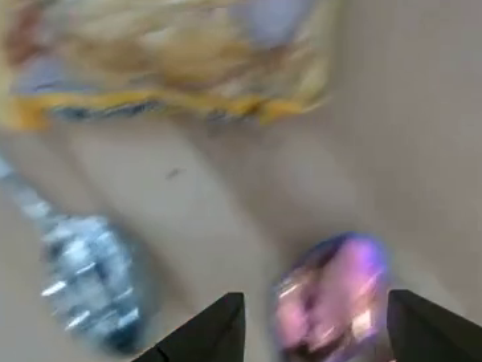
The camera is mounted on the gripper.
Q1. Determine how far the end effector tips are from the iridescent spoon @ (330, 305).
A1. 6 centimetres

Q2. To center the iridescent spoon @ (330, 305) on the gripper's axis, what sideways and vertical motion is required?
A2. 1 centimetre to the right; 3 centimetres down

